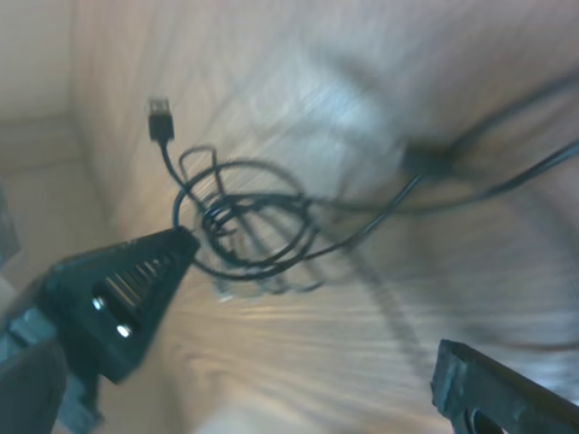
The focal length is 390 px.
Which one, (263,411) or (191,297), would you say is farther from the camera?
(191,297)

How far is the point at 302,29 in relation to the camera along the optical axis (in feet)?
0.82

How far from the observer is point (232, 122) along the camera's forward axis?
13.44 inches

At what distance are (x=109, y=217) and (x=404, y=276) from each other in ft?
2.40

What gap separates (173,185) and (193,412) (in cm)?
51.5

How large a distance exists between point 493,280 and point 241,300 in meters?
0.28

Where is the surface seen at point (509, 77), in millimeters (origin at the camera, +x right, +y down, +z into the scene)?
(92, -59, 172)

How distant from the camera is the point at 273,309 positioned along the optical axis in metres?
0.39

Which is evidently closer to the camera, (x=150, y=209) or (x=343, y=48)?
(x=343, y=48)

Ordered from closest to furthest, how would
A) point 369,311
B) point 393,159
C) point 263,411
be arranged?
point 393,159
point 369,311
point 263,411

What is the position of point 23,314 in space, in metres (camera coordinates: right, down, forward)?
(-0.114, 0.042, 0.158)

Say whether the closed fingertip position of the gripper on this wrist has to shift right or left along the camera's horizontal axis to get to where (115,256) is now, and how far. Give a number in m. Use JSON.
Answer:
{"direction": "left", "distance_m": 0.083}

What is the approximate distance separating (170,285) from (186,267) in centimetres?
1.4

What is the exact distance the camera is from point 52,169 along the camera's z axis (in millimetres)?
814

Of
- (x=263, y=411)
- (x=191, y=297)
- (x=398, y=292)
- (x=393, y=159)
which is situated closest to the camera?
(x=393, y=159)

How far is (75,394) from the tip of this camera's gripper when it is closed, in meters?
0.13

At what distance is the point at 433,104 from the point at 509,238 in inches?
2.91

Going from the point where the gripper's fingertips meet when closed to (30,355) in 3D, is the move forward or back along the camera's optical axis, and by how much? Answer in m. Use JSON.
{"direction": "back", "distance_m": 0.018}

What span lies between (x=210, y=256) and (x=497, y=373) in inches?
16.19

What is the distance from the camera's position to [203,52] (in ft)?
1.12

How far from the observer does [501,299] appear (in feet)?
0.68

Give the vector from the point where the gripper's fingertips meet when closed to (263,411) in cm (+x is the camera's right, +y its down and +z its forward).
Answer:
(-2.4, 20.9, 39.2)

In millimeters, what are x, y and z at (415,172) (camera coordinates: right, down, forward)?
(68, -24, 220)

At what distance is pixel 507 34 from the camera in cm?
16.7

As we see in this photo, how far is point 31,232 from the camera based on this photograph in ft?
2.52

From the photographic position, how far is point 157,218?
0.58 m

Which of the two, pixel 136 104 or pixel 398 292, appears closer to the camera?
pixel 398 292
